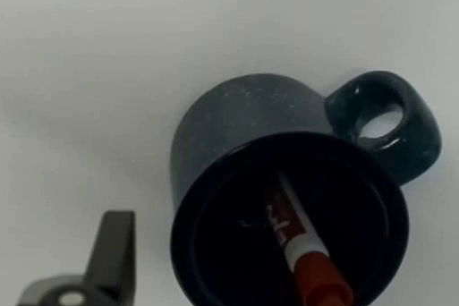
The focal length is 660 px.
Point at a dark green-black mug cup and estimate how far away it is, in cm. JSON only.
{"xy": [261, 130], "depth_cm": 26.7}
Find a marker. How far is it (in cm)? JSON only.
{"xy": [320, 284], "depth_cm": 24.5}
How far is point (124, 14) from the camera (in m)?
0.320
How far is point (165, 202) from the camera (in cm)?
36.8
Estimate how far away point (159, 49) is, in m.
0.328
